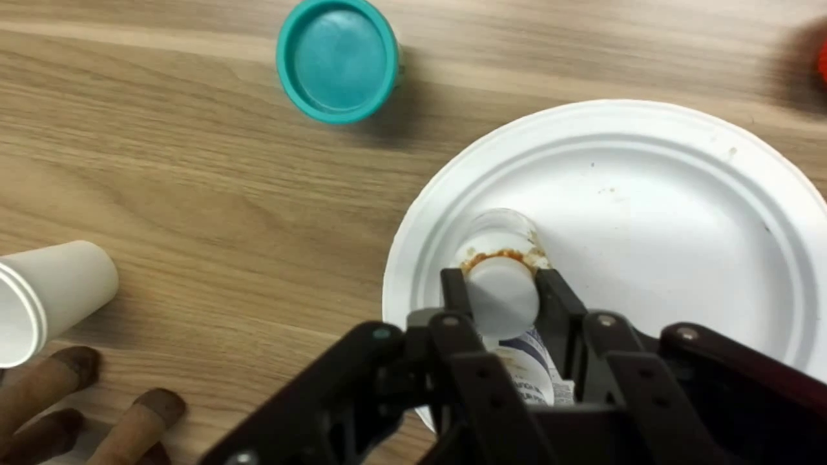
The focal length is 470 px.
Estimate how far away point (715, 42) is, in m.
0.212
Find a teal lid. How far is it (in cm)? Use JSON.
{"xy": [337, 52], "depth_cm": 19.5}
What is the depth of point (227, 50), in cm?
25.5
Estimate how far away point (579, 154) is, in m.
0.226
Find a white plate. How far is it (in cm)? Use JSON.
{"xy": [676, 212], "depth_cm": 23.3}
